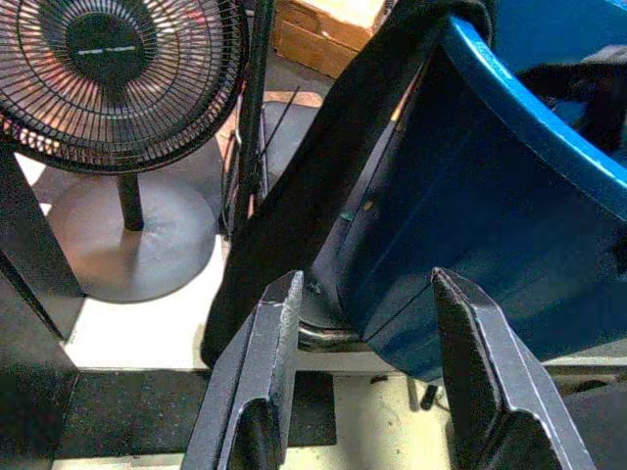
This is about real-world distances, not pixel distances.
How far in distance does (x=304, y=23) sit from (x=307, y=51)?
0.274 feet

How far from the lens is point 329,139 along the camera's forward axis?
288 mm

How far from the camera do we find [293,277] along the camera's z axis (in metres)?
0.10

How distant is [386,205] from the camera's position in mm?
309

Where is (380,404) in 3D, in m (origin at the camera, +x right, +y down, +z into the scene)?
(0.124, 0.339, 0.800)

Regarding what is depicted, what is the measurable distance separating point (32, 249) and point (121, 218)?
0.928 ft

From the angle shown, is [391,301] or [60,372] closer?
[391,301]

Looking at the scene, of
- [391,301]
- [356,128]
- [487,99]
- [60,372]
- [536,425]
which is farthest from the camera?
[60,372]

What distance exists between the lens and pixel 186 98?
0.50 m

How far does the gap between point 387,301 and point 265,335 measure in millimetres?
273

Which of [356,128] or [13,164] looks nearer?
[356,128]

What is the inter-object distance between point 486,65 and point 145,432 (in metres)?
0.70

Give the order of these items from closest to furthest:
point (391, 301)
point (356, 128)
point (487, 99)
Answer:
point (487, 99)
point (356, 128)
point (391, 301)

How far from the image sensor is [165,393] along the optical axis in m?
0.67

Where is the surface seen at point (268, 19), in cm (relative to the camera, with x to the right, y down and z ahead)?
(-5.3, -23.0, 41.1)

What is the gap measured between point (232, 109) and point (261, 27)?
134mm

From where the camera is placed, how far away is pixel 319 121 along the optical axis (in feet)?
0.97

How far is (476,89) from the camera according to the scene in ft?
0.65

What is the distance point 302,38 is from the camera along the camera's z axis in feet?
3.61

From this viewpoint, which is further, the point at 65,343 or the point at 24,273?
the point at 65,343

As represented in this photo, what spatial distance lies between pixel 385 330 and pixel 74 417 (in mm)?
548

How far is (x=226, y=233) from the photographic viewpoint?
867 millimetres

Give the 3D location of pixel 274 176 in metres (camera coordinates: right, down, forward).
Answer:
(-0.054, -0.074, 0.483)
